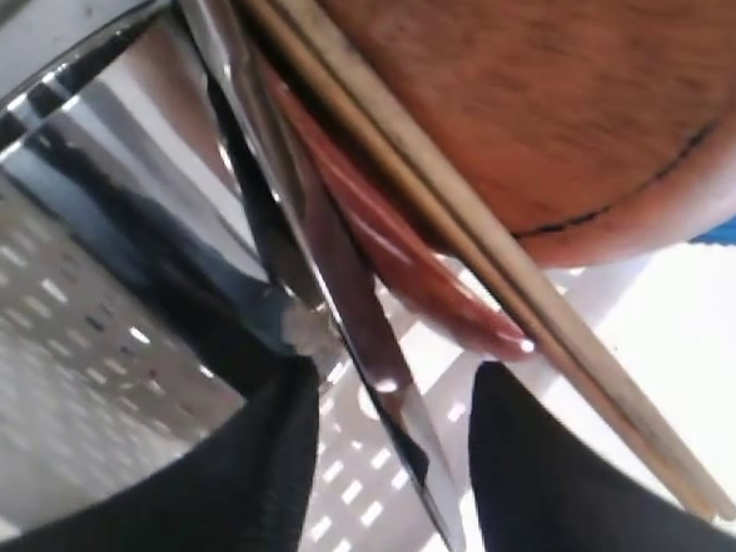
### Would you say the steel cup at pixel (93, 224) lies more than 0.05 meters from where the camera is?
yes

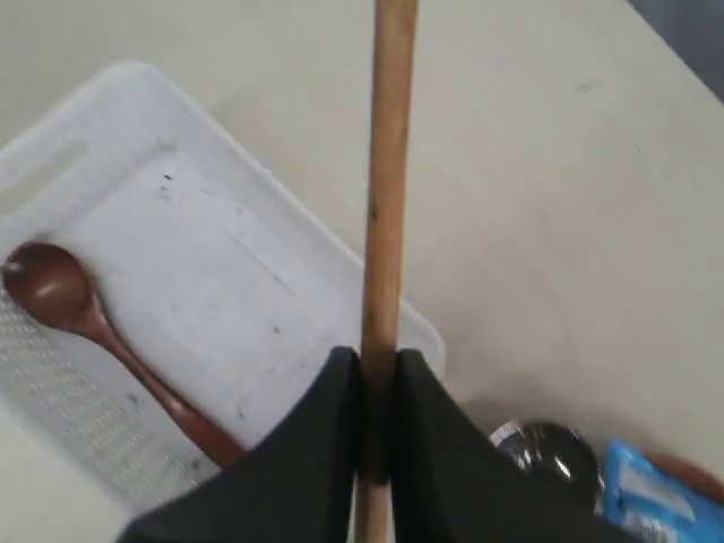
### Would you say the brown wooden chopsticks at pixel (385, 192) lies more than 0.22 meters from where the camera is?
no

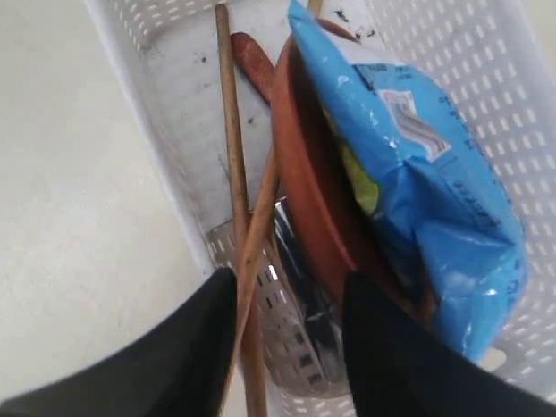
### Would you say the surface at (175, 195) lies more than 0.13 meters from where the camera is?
yes

